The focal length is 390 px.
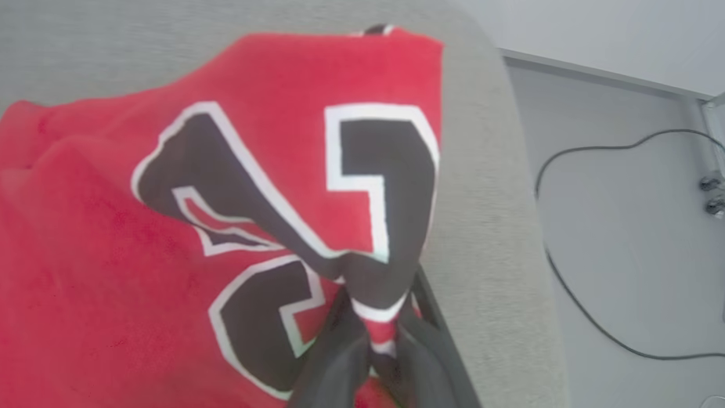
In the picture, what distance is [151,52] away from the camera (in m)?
0.237

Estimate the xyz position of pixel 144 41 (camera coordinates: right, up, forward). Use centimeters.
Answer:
(-13.4, 10.0, 23.8)

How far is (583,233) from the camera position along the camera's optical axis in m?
0.938

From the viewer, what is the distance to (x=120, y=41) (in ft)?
0.764

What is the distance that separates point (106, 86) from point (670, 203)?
1.351 meters

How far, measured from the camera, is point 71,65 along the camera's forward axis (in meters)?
0.218

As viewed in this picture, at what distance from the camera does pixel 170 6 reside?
253 millimetres

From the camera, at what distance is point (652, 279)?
0.981m

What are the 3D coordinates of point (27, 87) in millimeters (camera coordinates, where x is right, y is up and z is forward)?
(-179, 62, 205)

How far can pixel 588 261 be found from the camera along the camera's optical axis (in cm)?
91.9

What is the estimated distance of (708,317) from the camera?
102.7 cm

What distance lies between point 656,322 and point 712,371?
0.821ft

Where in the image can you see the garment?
(110, 275)
